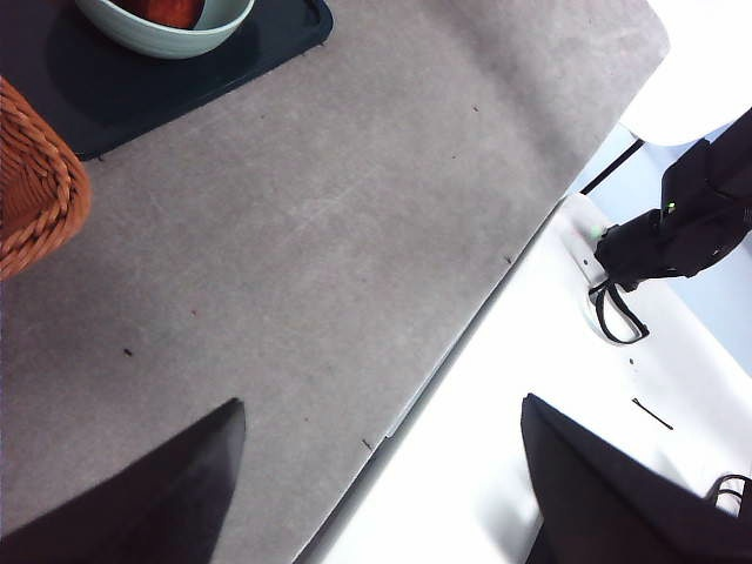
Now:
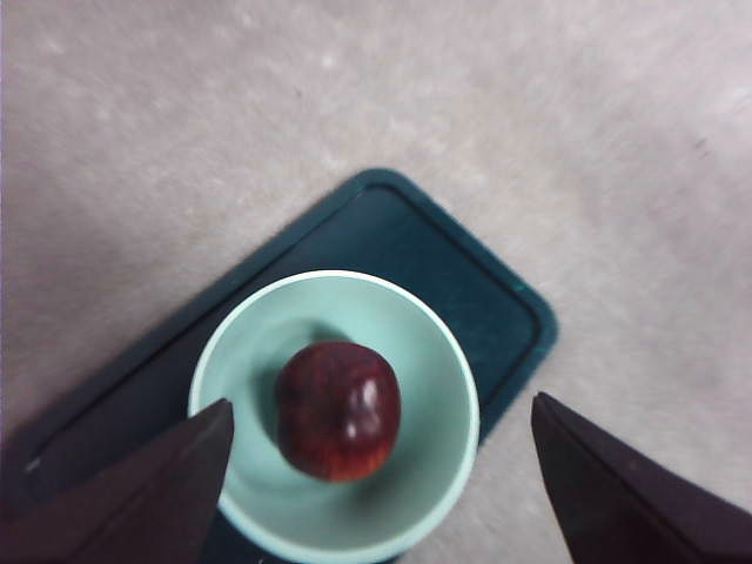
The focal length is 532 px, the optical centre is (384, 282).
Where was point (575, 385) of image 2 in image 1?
[339, 65]
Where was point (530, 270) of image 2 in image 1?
out of view
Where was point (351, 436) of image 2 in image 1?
out of view
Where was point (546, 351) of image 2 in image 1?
[322, 36]
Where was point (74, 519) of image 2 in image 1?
on the gripper
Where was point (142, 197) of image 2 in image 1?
out of view
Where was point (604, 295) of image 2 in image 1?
[371, 24]
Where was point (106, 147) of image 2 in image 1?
out of view
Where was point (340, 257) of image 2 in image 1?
out of view
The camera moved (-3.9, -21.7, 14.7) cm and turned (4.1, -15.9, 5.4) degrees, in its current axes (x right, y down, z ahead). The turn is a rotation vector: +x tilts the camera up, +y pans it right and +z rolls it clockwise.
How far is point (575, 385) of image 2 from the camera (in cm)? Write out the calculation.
Match in image 1: (339, 65)
Lens distortion: small
Without the rotation = (339, 65) rotated by (-4.1, 15.9, -5.4) degrees = (469, 105)
Shift in y = 105 - 385 = -280 px
Pixels from centre = 105 - 282 = -177 px
Depth = (focal length · move down - pixels from centre · move ahead) / shift = (532 · (-21.7) - (-177) · 14.7) / (-280) = (-11544.4 - (-2601.9)) / (-280) = -8942.5 / (-280) = 31.9 cm
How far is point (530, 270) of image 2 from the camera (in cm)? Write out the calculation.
Match in image 1: out of view, so can't triangulate
Depth by eye ≈ 34.9 cm
